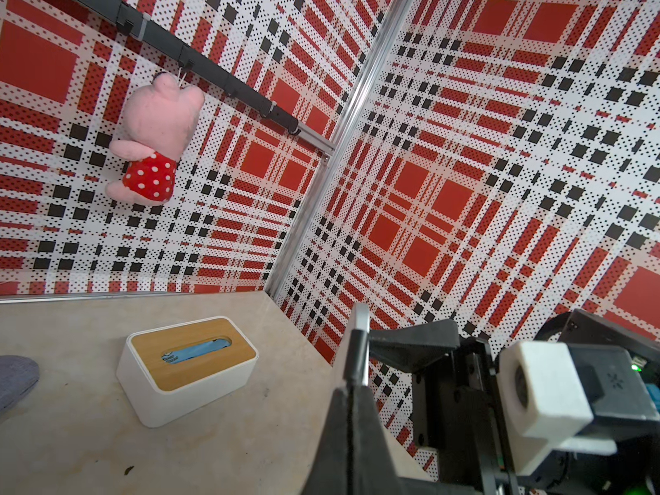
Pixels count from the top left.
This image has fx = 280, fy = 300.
How far from the camera would you say pixel x=82, y=336 is? -> 488mm
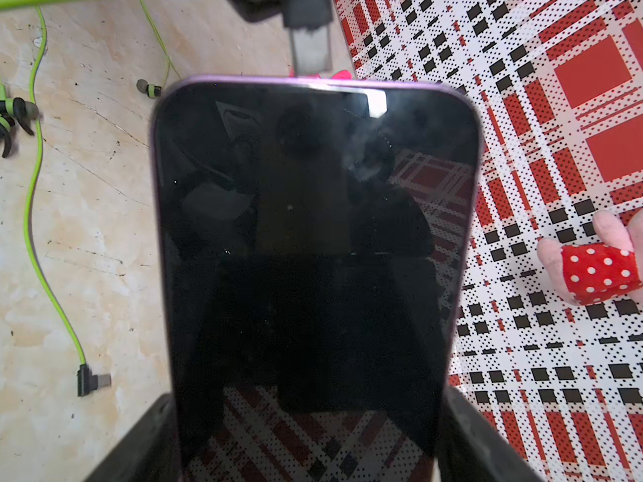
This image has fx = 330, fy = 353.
How far from the camera would you say pixel x=498, y=68 is? -> 589mm
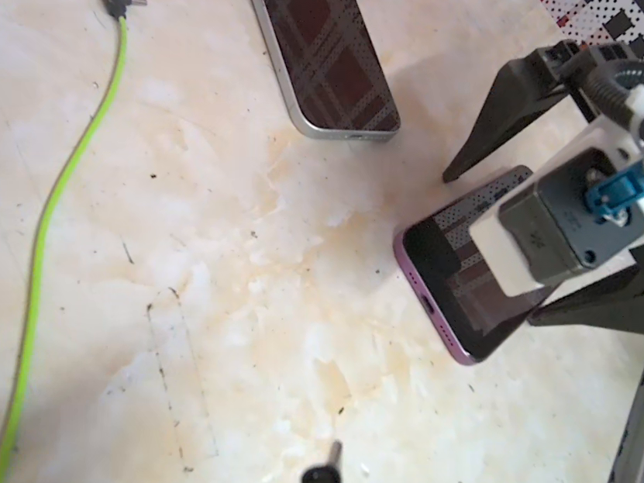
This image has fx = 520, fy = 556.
How far from the camera would you say pixel x=284, y=185 is? -> 238mm
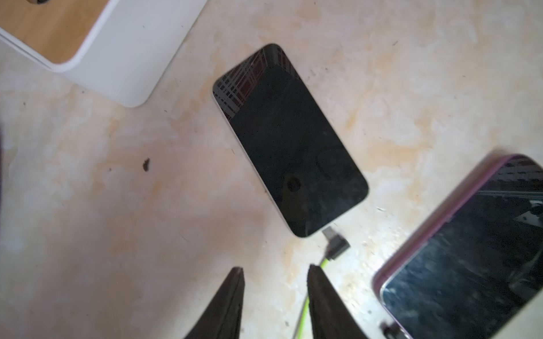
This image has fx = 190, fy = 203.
How far from the camera would you say pixel x=365, y=16 is? -> 168mm
